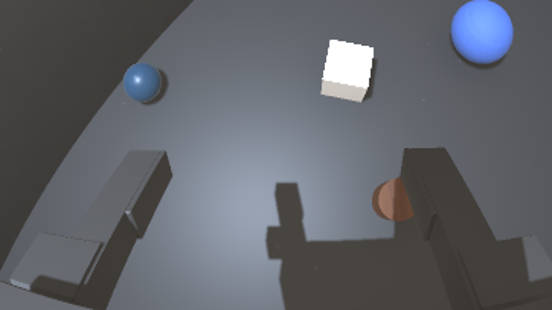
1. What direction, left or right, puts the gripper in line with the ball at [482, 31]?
right
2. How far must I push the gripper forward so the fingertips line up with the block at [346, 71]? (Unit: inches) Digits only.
7
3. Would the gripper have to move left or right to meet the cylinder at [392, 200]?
right
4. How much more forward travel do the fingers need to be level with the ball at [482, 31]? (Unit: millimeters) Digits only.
200
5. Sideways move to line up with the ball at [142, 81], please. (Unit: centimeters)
left 15
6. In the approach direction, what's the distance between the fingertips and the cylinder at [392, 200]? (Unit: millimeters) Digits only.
119
